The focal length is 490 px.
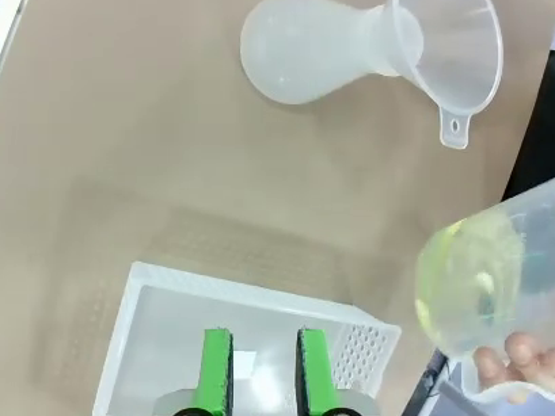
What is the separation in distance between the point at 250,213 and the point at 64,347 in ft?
0.737

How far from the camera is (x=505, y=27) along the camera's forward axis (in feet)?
1.805

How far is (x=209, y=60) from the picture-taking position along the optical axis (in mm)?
423

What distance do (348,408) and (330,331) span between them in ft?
1.518

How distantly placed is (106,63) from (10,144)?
0.107 meters

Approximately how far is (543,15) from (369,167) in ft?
1.161

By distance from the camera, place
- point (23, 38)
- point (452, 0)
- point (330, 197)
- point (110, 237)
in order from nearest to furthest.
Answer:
1. point (452, 0)
2. point (23, 38)
3. point (110, 237)
4. point (330, 197)

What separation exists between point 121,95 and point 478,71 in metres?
0.283

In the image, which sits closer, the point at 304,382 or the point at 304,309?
the point at 304,382

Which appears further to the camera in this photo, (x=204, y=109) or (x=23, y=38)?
(x=204, y=109)

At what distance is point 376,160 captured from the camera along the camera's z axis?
0.519 metres

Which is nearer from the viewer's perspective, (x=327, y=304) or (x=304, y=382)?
(x=304, y=382)

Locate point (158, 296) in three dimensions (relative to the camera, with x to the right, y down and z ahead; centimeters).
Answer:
(-11.4, 8.4, 45.8)

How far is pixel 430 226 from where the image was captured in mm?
576

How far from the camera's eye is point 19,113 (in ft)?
1.208

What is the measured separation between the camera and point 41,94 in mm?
371

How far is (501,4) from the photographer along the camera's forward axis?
54.0 centimetres

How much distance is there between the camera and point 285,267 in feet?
1.666

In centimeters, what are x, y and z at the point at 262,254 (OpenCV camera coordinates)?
(-1.5, 4.6, 49.2)

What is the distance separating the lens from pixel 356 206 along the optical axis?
1.720 feet

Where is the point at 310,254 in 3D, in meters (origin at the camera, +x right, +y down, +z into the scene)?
(0.034, 0.048, 0.515)

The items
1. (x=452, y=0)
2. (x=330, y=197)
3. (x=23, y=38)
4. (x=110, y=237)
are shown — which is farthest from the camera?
(x=330, y=197)

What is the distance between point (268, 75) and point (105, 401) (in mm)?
319
